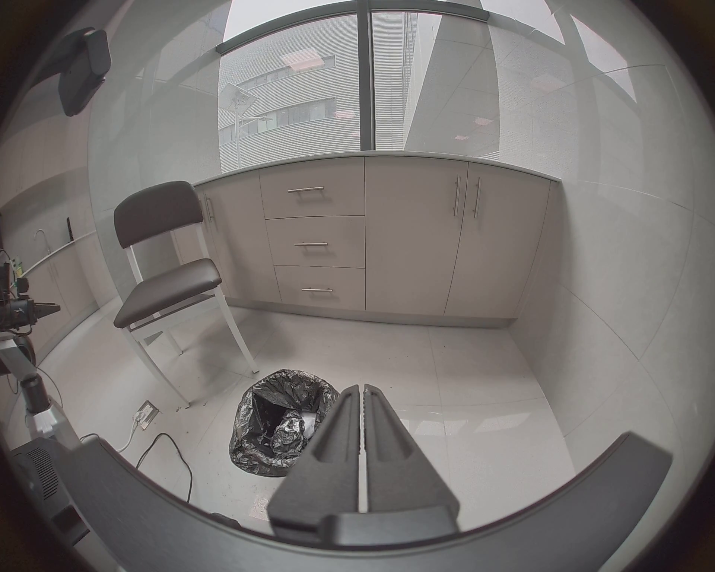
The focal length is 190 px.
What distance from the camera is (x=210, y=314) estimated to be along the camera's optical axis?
43.09 inches

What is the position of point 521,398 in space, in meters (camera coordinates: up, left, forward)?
(-0.440, -0.648, 0.547)

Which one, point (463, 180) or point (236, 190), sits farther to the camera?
point (236, 190)

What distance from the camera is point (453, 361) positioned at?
30.17 inches

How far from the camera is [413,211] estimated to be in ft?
2.239

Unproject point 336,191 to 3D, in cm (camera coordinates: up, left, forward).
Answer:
(36.3, 7.8, 69.3)

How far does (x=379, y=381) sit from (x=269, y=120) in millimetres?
1710

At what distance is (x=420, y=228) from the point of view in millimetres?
707

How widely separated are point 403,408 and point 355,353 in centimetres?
32.4

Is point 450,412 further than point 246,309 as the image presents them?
No

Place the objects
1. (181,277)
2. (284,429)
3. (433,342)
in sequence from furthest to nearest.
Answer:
1. (433,342)
2. (181,277)
3. (284,429)

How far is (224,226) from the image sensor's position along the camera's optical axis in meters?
0.841

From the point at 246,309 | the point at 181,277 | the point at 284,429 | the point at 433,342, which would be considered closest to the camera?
the point at 284,429

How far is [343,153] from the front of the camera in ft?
2.032

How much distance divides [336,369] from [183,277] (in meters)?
0.680

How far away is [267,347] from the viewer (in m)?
0.872

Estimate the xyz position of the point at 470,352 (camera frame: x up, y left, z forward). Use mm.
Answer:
(-308, -533, 800)

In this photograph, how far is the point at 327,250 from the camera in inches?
32.21

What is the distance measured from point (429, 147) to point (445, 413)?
1.317m

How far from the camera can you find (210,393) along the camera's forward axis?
1.993ft

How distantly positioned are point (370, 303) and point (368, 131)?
0.953 meters

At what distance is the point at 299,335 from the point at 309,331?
5.7 cm

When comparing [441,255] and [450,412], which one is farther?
[441,255]
